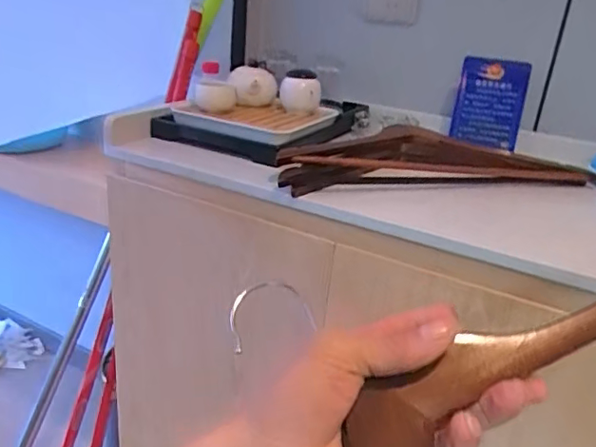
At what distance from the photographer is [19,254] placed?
5.198 feet

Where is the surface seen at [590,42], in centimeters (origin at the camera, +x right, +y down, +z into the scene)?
(42.6, -26.4, 81.0)

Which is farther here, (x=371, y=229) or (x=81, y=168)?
(x=81, y=168)

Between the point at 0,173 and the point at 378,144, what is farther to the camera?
the point at 0,173

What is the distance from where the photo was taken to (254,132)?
735 mm

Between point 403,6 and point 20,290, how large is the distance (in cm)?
140.1

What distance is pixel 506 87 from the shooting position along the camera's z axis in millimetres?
852

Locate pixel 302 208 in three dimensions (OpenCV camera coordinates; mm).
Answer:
(5, -17, 639)

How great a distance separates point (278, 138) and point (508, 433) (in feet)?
1.482

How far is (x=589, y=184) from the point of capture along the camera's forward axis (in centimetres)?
77.2

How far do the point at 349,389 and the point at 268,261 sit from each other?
1.472 ft

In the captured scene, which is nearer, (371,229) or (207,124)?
(371,229)

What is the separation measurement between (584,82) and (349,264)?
0.506 metres

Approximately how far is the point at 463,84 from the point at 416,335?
68.9cm

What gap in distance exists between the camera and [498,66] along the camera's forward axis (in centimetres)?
85.3

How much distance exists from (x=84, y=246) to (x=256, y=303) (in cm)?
92.1

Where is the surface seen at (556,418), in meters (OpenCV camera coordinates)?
(0.271, 0.206, 0.583)

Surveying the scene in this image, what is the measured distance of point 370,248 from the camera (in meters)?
0.614

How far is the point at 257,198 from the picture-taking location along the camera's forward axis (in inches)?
26.04

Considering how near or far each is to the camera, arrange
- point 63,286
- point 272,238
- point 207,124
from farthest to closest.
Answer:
1. point 63,286
2. point 207,124
3. point 272,238

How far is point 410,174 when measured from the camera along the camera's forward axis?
70.0 cm

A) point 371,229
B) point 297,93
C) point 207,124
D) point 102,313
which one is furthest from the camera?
point 102,313

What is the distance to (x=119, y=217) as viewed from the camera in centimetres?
80.3
